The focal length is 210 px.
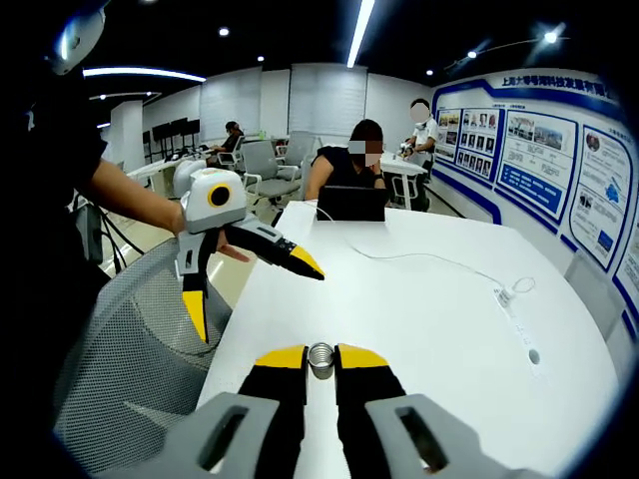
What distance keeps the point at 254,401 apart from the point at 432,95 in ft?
17.48

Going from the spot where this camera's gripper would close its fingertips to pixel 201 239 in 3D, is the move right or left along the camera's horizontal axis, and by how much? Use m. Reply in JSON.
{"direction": "left", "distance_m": 0.139}

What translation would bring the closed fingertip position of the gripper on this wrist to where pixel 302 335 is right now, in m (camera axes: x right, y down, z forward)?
(-0.037, 0.075, 0.180)

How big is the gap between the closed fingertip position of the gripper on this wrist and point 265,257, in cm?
15.6

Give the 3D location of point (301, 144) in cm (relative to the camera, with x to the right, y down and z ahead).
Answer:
(-35.3, -166.1, 308.3)

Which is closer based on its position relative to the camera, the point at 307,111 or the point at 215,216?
the point at 215,216

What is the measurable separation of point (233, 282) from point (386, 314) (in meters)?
1.46

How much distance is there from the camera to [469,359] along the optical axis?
251 millimetres

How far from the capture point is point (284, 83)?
347.2 cm

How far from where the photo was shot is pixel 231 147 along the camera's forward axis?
3.29 metres

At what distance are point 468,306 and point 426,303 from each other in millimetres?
106

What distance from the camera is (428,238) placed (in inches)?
23.81

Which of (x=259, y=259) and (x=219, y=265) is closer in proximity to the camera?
(x=259, y=259)

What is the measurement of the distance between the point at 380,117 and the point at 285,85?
2.20 meters

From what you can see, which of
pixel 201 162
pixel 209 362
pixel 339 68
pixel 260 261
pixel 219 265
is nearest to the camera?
pixel 201 162

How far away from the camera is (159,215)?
0.811 feet

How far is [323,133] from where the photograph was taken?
4073 mm

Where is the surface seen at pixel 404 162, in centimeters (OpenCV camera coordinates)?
(98.9, -103.3, 226.2)

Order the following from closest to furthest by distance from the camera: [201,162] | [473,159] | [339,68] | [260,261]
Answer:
[201,162] → [260,261] → [473,159] → [339,68]

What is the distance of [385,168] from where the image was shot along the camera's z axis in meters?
1.95

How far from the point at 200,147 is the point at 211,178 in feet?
13.67

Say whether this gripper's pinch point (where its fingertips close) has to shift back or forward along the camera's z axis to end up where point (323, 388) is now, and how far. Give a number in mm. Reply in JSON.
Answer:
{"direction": "forward", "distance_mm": 106}

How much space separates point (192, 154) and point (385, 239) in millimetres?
3538

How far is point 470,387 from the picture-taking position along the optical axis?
0.21 metres

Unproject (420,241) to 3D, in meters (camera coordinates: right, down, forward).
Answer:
(0.291, -0.016, 0.580)

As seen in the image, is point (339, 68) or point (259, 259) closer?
point (259, 259)

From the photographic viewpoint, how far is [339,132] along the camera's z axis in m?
4.04
